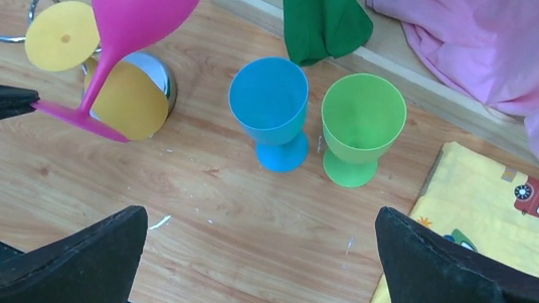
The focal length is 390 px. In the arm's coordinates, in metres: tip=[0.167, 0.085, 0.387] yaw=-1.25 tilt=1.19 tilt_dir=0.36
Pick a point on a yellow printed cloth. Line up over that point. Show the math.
Yellow printed cloth: pixel (486, 206)
Where the gripper would land: (300, 274)
Gap right in the picture ~ 0.238 m
Gap up in the picture ~ 0.080 m
Picture right, in the arm's axes = (cos(yaw), sin(yaw)) = (cos(-1.25), sin(-1.25)) = (0.315, -0.949)
Picture up, in the arm's axes = (-sin(yaw), cos(yaw)) = (0.949, 0.315)
Move = gap right * picture right + gap up * picture up = 0.238 * (0.315, -0.949) + 0.080 * (0.949, 0.315) = (0.151, -0.201) m
Goal = tip + move = (0.167, 0.085) + (0.151, -0.201) = (0.318, -0.116) m
Length of the move = sqrt(0.151**2 + (-0.201)**2) = 0.251 m
Lined up before the move (within 0.02 m)? 0.251 >= 0.02, so no
